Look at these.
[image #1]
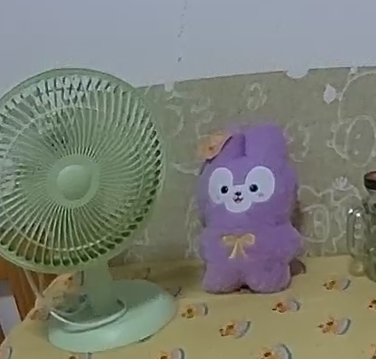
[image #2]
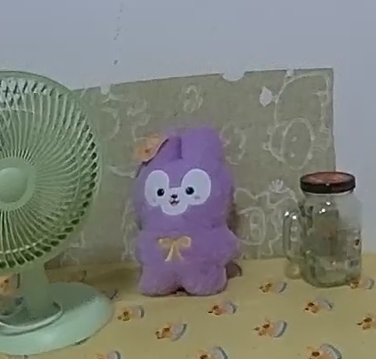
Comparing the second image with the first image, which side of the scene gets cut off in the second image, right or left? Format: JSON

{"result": "left"}

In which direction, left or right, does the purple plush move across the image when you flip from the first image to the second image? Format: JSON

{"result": "left"}

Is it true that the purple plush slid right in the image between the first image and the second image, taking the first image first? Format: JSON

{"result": "no"}

